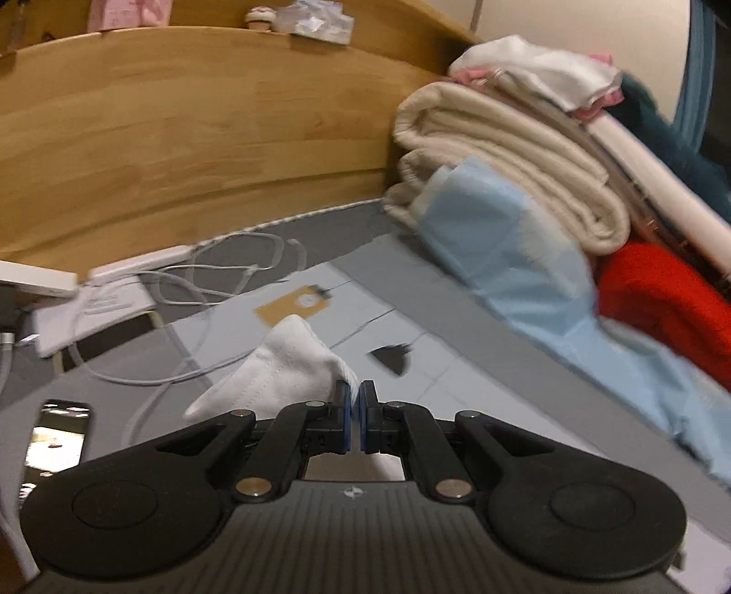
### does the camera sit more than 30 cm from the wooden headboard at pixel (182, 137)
Yep

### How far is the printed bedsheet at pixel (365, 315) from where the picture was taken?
53.6 cm

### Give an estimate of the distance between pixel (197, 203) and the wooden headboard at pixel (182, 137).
12.7 cm

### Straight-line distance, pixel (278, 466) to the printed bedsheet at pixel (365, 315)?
47.1 cm

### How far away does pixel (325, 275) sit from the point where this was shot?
59.6 cm

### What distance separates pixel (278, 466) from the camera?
6.7 cm

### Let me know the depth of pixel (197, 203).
53.2 cm

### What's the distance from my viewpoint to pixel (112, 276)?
43.9 cm

